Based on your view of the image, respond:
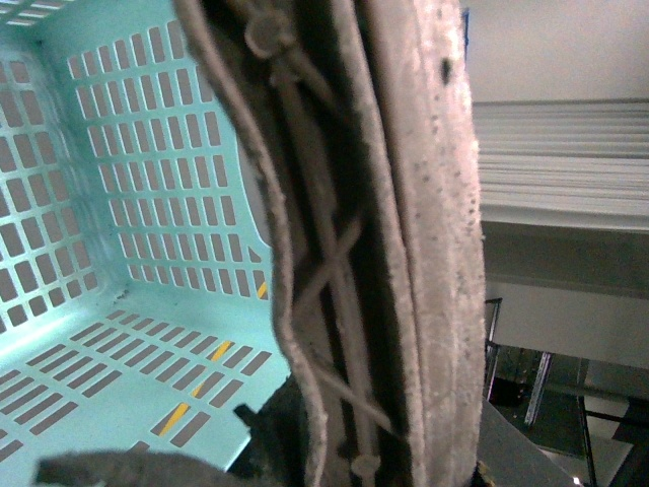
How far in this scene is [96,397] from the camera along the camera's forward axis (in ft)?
0.818

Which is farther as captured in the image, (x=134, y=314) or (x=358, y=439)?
(x=134, y=314)

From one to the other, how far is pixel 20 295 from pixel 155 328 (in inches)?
3.71

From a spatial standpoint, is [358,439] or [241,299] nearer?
[358,439]

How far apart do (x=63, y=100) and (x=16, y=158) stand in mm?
54

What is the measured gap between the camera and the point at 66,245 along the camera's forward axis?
31.2cm

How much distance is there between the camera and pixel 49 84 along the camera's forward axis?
0.286m

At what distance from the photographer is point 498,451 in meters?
0.079

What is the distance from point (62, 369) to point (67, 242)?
0.098 m

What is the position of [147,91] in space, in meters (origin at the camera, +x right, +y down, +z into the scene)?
(-0.119, -0.106, 0.271)

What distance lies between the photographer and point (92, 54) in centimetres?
27.2

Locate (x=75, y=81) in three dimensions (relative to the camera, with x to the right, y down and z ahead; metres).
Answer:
(-0.177, -0.119, 0.285)

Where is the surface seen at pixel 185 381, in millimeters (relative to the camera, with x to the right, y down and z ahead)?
(-88, 84, 256)

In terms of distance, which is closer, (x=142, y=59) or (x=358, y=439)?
(x=358, y=439)

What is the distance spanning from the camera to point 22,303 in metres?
0.288

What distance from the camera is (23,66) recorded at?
271mm

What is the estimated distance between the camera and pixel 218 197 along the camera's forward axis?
28.3 cm

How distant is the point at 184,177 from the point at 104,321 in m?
0.137

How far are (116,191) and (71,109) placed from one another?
0.065 meters

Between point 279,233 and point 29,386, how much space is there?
277 millimetres

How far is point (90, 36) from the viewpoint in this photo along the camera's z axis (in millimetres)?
265
